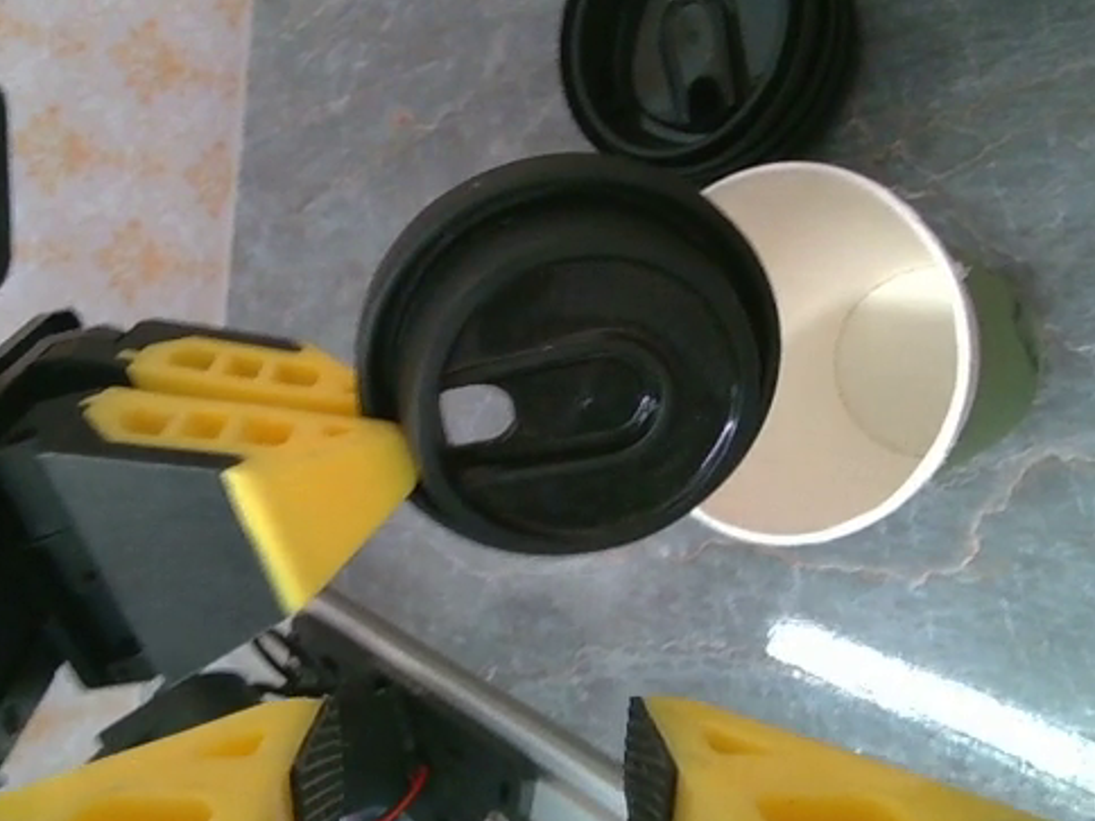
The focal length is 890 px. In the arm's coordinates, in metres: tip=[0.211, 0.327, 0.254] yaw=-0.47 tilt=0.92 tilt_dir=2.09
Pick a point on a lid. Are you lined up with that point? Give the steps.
Lid: pixel (709, 26)
Where the gripper would land if it went straight down: (1092, 527)
Offset right in the picture ≈ -0.094 m
Offset up in the picture ≈ 0.160 m
Picture right, in the arm's axes = (cos(yaw), sin(yaw)) = (cos(-0.47), sin(-0.47)) = (0.892, -0.453)
Picture up, in the arm's axes = (-sin(yaw), cos(yaw)) = (0.453, 0.892)
Move = offset right * picture right + offset up * picture up = -0.094 * (0.892, -0.453) + 0.160 * (0.453, 0.892) = (-0.011, 0.185) m
New position = tip + move = (0.211, 0.327) + (-0.011, 0.185) = (0.200, 0.512) m
Distance to move = sqrt((-0.011)^2 + 0.185^2) = 0.185 m
Lined up (within 0.02 m)? 0.185 >= 0.02, so no
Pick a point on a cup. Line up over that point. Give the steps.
Cup: pixel (910, 365)
Where the gripper would land if it went straight down: (1092, 527)
Offset right in the picture ≈ -0.048 m
Offset up in the picture ≈ 0.048 m
Picture right, in the arm's axes = (cos(yaw), sin(yaw)) = (cos(-0.47), sin(-0.47)) = (0.892, -0.453)
Picture up, in the arm's axes = (-sin(yaw), cos(yaw)) = (0.453, 0.892)
Move = offset right * picture right + offset up * picture up = -0.048 * (0.892, -0.453) + 0.048 * (0.453, 0.892) = (-0.021, 0.065) m
New position = tip + move = (0.211, 0.327) + (-0.021, 0.065) = (0.190, 0.392) m
Distance to move = sqrt((-0.021)^2 + 0.065^2) = 0.068 m
Lined up before the move (within 0.02 m)? 0.068 >= 0.02, so no
